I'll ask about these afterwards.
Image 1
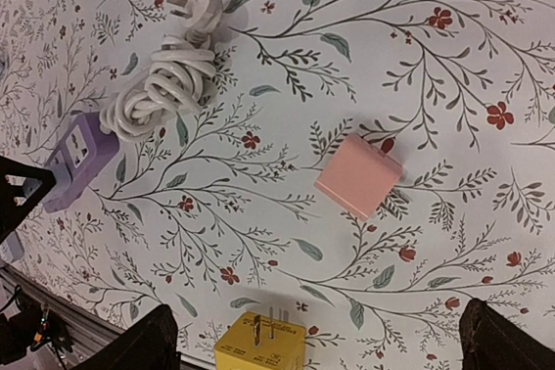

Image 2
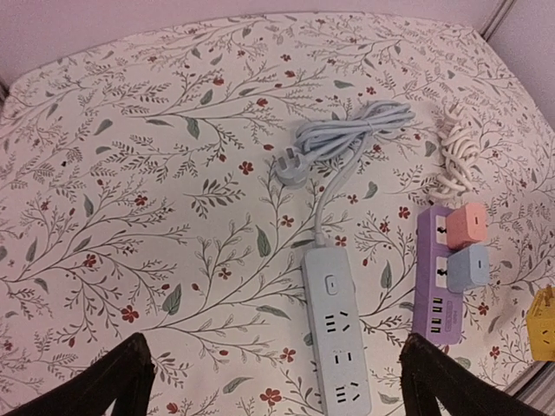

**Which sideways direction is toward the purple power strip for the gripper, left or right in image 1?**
Left.

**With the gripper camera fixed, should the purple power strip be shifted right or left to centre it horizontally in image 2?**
Left.

